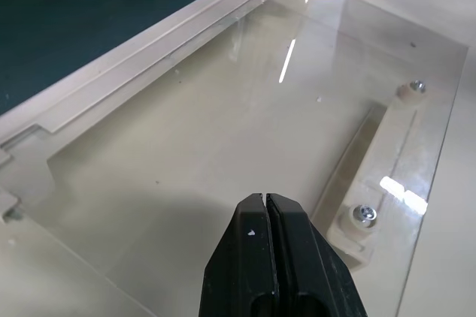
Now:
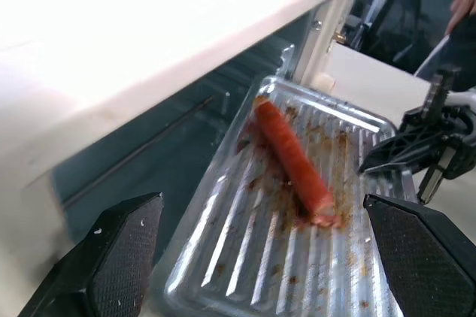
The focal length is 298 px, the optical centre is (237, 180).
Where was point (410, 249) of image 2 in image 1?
on the gripper
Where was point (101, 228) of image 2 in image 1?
on the gripper
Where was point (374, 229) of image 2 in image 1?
on the gripper
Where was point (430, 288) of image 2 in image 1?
on the gripper
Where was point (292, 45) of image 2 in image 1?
out of view
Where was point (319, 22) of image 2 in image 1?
out of view
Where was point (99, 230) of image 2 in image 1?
on the gripper
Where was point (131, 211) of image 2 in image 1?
on the gripper
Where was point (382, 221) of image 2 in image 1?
on the gripper
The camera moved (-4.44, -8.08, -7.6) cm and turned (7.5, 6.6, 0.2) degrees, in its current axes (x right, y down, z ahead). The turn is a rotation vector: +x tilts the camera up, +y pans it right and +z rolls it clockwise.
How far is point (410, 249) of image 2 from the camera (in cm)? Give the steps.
Match in image 1: it moves with the camera, so can't triangulate
Estimated depth ≈ 7.6 cm
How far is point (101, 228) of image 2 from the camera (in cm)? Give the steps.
Match in image 1: it moves with the camera, so can't triangulate
Estimated depth ≈ 7.1 cm
